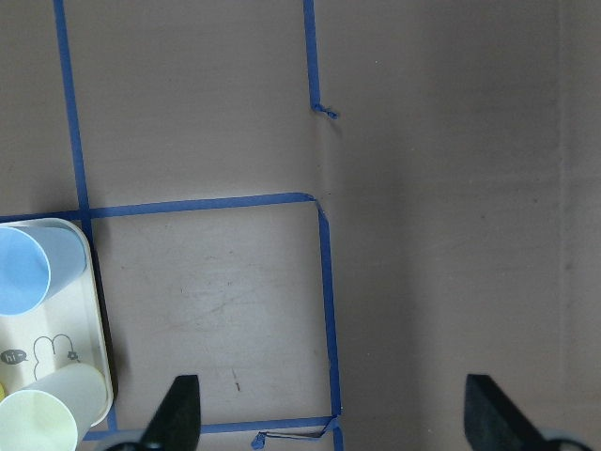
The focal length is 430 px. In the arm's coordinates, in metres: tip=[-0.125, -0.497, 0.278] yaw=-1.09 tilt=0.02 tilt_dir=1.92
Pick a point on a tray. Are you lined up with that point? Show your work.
Tray: pixel (59, 334)
Where the gripper would land: (319, 254)
Gap right in the picture ≈ -0.272 m
Gap up in the picture ≈ -0.083 m
Picture right, in the arm's axes = (cos(yaw), sin(yaw)) = (cos(-1.09), sin(-1.09)) = (0.462, -0.887)
Picture up, in the arm's axes = (-sin(yaw), cos(yaw)) = (0.887, 0.462)
Move = gap right × picture right + gap up × picture up = -0.272 × (0.462, -0.887) + (-0.083) × (0.887, 0.462) = (-0.199, 0.203) m
New position = tip + move = (-0.125, -0.497) + (-0.199, 0.203) = (-0.324, -0.294) m
Distance to move = √((-0.199)² + 0.203²) = 0.284 m
Lined up (within 0.02 m)? 0.284 ≥ 0.02, so no
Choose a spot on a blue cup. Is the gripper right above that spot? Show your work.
Blue cup: pixel (28, 274)
Where the gripper would land: (319, 254)
Gap right in the picture ≈ -0.287 m
Gap up in the picture ≈ -0.016 m
Picture right, in the arm's axes = (cos(yaw), sin(yaw)) = (cos(-1.09), sin(-1.09)) = (0.462, -0.887)
Picture up, in the arm's axes = (-sin(yaw), cos(yaw)) = (0.887, 0.462)
Move = gap right × picture right + gap up × picture up = -0.287 × (0.462, -0.887) + (-0.016) × (0.887, 0.462) = (-0.147, 0.247) m
New position = tip + move = (-0.125, -0.497) + (-0.147, 0.247) = (-0.272, -0.250) m
Distance to move = √((-0.147)² + 0.247²) = 0.287 m
Lined up (within 0.02 m)? 0.287 ≥ 0.02, so no
